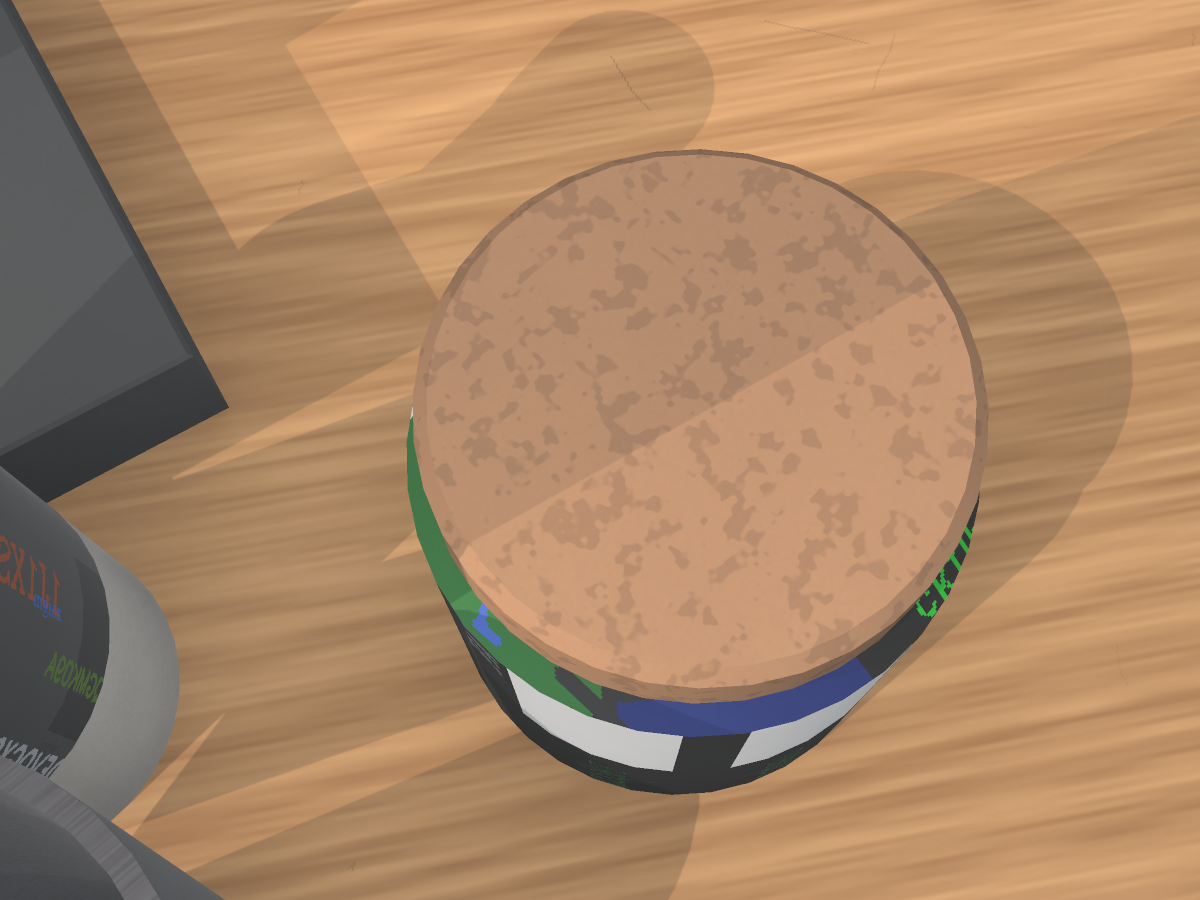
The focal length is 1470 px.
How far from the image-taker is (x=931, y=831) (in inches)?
10.28

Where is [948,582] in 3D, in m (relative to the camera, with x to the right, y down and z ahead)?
(0.047, 0.018, 0.197)

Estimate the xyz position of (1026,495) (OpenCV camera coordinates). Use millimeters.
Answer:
(82, 9, 281)

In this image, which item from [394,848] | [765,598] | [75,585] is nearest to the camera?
[765,598]

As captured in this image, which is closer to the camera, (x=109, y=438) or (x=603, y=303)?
(x=603, y=303)

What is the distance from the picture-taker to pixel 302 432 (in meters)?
0.287

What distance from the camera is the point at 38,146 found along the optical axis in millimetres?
277

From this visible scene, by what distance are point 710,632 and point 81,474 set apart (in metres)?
0.154

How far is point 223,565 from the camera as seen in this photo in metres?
0.278

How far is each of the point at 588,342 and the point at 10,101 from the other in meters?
0.154

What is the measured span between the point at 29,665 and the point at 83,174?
110mm

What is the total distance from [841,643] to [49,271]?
169 mm

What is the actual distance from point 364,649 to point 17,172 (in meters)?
0.111

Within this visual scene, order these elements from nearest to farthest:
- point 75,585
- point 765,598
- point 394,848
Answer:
1. point 765,598
2. point 75,585
3. point 394,848

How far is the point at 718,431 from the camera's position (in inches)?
7.25

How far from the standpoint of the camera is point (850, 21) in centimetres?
31.7

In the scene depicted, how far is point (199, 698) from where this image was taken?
0.886 feet

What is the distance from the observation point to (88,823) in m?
0.154

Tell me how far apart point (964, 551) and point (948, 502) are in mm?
21

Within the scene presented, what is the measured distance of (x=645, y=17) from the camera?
0.318 meters

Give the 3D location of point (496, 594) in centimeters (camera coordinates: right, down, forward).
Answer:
(-1.3, 1.8, 17.9)

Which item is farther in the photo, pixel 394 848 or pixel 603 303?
pixel 394 848
